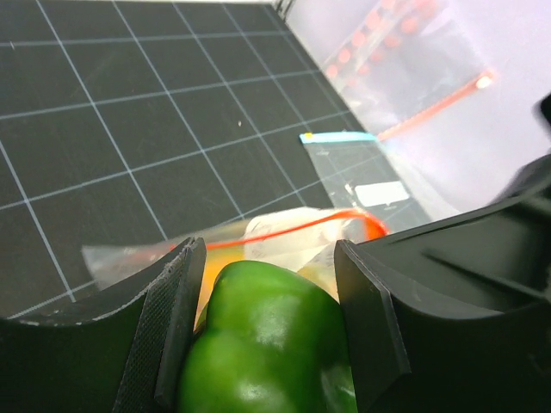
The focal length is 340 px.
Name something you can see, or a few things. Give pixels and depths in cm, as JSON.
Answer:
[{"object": "red-orange zipper", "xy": [317, 221], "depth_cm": 16.7}, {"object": "green pepper", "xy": [267, 345], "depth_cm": 10.3}]

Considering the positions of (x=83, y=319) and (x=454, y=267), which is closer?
(x=83, y=319)

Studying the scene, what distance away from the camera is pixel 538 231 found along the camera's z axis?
14.4cm

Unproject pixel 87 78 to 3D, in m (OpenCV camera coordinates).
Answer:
(-0.249, -0.171, 0.441)

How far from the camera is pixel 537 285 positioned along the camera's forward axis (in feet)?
0.445

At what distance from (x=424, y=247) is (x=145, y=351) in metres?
0.123

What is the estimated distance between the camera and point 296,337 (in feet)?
0.351

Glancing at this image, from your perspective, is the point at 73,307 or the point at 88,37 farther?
the point at 88,37

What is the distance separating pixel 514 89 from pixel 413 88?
0.530 ft

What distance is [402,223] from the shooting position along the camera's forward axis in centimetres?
58.5

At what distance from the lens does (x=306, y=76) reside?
0.661 metres

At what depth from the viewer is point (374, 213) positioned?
0.565 m

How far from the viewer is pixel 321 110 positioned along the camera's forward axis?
632 millimetres

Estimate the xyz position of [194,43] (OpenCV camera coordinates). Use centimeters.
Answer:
(-13.8, -27.6, 56.3)

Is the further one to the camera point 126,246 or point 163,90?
point 163,90

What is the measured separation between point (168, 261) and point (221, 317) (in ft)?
0.086

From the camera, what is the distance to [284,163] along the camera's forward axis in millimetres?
528

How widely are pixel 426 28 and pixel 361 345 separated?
2.032ft
